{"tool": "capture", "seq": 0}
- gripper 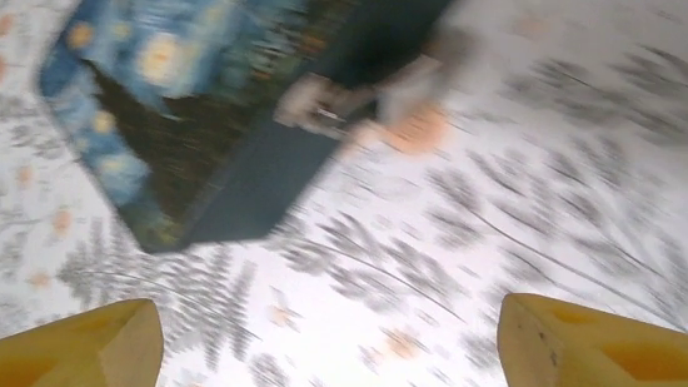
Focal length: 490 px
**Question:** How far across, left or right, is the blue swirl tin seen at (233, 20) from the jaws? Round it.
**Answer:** Left 0.03 m.

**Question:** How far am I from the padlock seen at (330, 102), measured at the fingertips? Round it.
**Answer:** About 0.11 m.

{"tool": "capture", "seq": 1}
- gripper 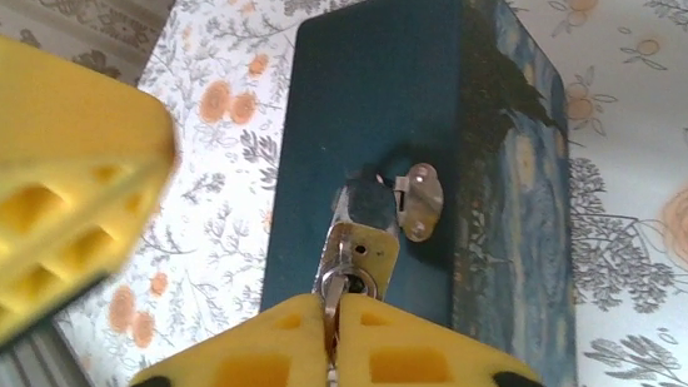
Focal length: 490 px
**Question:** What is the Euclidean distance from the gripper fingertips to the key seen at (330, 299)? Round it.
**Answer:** About 0.01 m.

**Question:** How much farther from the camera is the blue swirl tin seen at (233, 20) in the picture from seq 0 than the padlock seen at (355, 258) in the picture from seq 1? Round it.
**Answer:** 0.08 m.

